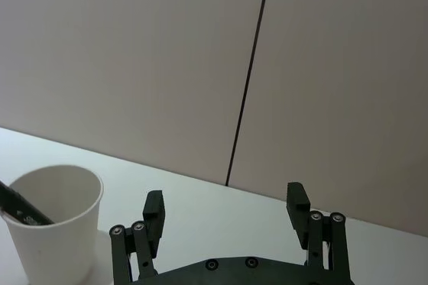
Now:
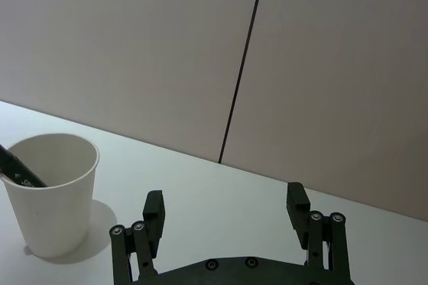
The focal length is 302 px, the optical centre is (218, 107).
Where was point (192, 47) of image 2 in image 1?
[194, 70]
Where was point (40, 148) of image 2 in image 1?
[42, 181]
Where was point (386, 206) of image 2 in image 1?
[401, 224]
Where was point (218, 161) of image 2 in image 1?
[226, 184]
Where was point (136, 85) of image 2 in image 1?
[139, 110]
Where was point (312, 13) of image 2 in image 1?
[315, 31]
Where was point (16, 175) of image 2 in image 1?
[18, 212]
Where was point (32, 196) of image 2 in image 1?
[35, 235]
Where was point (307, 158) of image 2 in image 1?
[316, 177]
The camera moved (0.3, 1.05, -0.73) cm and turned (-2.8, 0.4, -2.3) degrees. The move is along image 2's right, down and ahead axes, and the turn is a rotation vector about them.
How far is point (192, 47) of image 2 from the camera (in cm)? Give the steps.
Match in image 1: (194, 70)
Lens distortion: small
With the camera's turn undone = (194, 70) rotated by (2.8, -0.4, 2.3) degrees = (194, 54)
Parallax in y = 54 - 47 = 7 px, too small to triangulate
Estimated depth ≈ 44.4 cm
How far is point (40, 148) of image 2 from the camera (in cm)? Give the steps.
Match in image 1: (42, 181)
Lens distortion: small
With the camera's turn undone = (42, 181) rotated by (2.8, -0.4, 2.3) degrees = (38, 159)
Parallax in y = 159 - 148 = 11 px
Pixels from centre = 159 - 107 = 52 px
Depth = (focal length · move down - pixels from centre · move ahead) / parallax = (302 · 1.05 - 52 · (-0.73)) / 11 = (317.1 - (-37.96)) / 11 = 355.06 / 11 = 32.3 cm
